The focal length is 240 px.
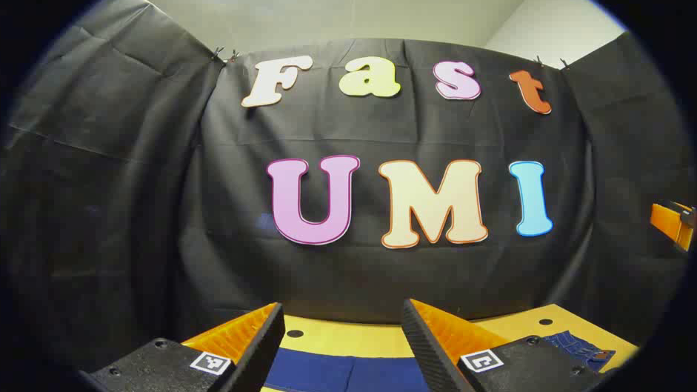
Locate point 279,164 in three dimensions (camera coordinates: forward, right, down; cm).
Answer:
(76.6, -23.1, -12.3)

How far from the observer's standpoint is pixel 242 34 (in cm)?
121.0

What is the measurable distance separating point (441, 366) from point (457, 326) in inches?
1.37

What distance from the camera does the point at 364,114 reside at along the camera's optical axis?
0.79 metres

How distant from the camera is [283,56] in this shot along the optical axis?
87.5 centimetres

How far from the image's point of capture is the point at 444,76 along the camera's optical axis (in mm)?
787

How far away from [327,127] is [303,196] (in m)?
0.28

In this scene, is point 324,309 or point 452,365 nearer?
point 452,365

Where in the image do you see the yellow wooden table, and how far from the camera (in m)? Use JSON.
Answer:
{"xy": [352, 336], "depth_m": 0.527}

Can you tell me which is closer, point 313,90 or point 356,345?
point 356,345

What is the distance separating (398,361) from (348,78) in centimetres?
102.2

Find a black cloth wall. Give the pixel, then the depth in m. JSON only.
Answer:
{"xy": [389, 273], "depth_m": 0.700}

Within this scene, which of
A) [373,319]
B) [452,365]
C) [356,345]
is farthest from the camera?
[373,319]

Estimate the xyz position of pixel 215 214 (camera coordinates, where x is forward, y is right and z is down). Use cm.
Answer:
(78.4, -49.7, 7.5)

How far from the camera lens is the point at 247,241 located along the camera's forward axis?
76.3 centimetres

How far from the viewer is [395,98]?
0.79 m

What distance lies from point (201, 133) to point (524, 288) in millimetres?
1448

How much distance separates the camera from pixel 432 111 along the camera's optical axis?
0.78m

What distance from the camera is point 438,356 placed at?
6.8cm
